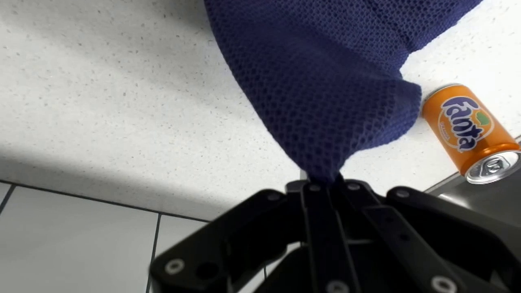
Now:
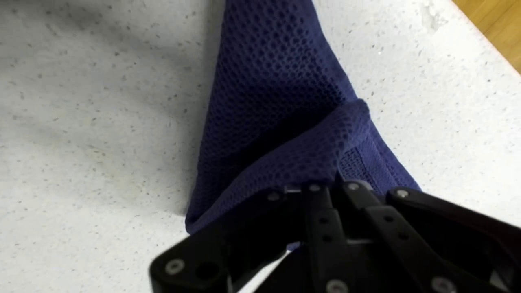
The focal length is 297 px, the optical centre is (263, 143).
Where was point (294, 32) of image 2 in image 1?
out of view
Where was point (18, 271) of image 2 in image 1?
[23, 37]
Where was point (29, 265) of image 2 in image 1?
[33, 30]
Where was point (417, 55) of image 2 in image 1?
out of view
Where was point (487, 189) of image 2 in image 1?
out of view
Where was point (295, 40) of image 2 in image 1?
out of view
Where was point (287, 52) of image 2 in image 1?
out of view
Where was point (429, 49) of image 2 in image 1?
out of view
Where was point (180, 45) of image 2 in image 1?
out of view
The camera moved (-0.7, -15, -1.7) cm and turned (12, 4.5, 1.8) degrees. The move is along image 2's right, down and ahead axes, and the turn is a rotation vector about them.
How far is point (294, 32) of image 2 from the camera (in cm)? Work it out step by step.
Match in image 1: out of view, so can't triangulate
Depth by eye ≈ 16.8 cm
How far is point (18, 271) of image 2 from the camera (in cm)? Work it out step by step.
Match in image 1: (23, 37)
Lens distortion: small
Corrected for the turn = (23, 37) rotated by (-12, -4.5, -1.8) degrees = (-7, 106)
Parallax in y = 106 − 271 = -165 px
Pixels from centre = 106 − 143 = -37 px
Depth = (focal length × move down − pixels from centre × move ahead) ÷ parallax = (297 × (-15) − (-37) × (-1.7)) ÷ (-165) = (-4455 − 62.9) ÷ (-165) = -4517.9 ÷ (-165) = 27.4 cm
